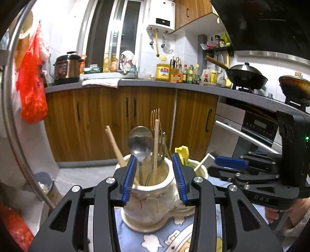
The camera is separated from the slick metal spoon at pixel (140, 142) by 0.18 m.
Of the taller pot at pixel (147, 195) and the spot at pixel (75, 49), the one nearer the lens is the taller pot at pixel (147, 195).
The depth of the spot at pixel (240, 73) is 0.57 m.
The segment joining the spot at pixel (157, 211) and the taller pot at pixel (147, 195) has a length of 0.04 m.
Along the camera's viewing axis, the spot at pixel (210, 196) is 0.06 m out.
